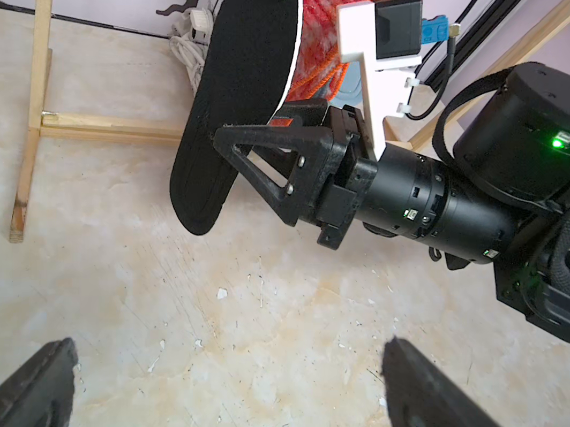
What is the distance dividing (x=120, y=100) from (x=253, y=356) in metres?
0.356

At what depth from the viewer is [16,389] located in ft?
0.249

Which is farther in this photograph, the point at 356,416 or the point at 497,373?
the point at 497,373

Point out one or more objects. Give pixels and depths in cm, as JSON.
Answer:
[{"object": "black insole", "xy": [245, 72], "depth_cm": 25.2}]

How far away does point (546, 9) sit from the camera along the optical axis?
819 millimetres

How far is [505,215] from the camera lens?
0.839 feet

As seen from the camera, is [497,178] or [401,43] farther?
[497,178]

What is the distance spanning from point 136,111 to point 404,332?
17.55 inches

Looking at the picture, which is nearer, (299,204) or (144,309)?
(299,204)

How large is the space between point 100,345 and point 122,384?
3.7 cm

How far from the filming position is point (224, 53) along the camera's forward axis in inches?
10.21

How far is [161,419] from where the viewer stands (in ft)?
1.048

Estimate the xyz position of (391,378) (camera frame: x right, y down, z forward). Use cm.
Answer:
(2.5, 3.7, 10.2)

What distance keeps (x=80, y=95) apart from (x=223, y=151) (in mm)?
322

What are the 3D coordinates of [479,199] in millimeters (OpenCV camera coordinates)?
(119, -11, 254)

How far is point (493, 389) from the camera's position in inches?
20.63

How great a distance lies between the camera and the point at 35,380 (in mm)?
82

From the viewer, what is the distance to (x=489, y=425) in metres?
0.079
